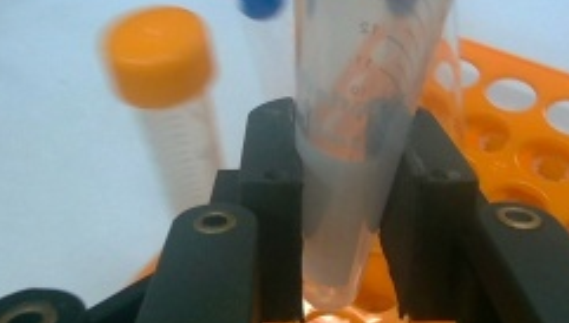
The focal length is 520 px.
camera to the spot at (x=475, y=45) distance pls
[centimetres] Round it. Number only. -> 20
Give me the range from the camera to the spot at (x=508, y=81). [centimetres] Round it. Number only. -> 20
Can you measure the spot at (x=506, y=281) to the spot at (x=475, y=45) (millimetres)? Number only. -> 158
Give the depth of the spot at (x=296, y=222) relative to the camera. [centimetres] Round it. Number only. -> 8
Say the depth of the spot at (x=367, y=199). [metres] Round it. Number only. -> 0.09
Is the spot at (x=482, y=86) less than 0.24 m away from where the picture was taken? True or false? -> true
